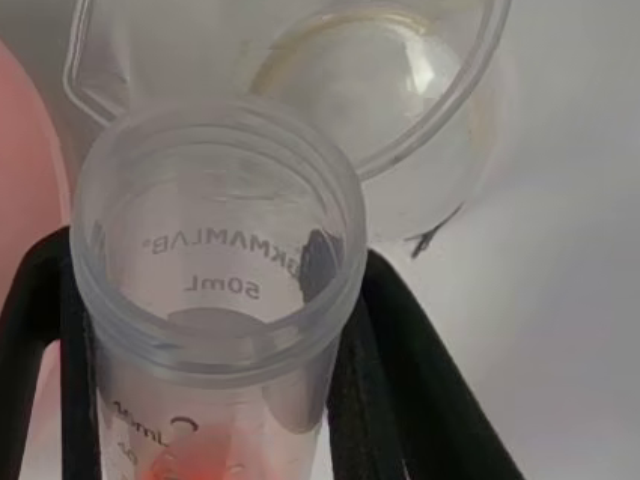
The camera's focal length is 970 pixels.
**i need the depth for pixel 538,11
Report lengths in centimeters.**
roughly 28.7 cm

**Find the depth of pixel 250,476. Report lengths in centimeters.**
roughly 11.8 cm

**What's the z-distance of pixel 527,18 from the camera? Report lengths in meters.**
roughly 0.288 m

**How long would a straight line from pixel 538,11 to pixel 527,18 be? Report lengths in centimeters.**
roughly 0.3 cm

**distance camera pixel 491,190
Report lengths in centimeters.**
roughly 28.4 cm

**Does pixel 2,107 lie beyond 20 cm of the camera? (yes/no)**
yes

